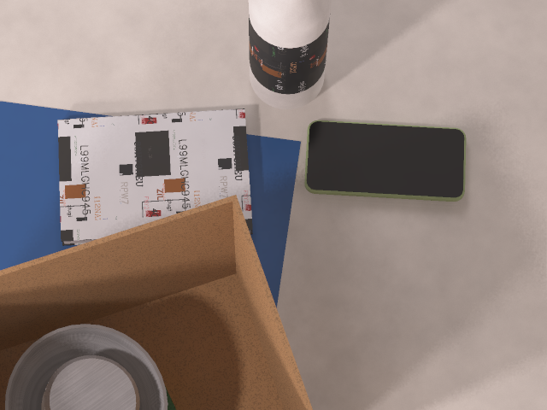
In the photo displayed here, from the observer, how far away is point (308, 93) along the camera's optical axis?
1642mm

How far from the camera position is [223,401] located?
1.563 metres

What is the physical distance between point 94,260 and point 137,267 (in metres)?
0.067

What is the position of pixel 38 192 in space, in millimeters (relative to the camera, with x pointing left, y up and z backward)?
(232, 12, -1633)

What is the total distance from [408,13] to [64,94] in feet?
1.187

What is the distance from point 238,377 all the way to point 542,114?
1.340 ft

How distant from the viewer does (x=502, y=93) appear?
5.484 ft

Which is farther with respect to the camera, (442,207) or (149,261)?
(442,207)

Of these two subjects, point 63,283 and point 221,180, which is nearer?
point 63,283

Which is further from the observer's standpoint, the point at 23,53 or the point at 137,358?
the point at 23,53

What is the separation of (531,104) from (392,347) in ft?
0.956

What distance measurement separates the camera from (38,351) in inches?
58.01

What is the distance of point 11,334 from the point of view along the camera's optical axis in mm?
1541

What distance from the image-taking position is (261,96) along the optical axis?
1.659 m

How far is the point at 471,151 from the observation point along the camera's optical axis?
5.416ft

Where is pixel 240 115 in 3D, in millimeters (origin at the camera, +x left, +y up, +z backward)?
(33, 89, -1645)

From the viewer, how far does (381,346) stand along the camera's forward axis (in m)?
1.586
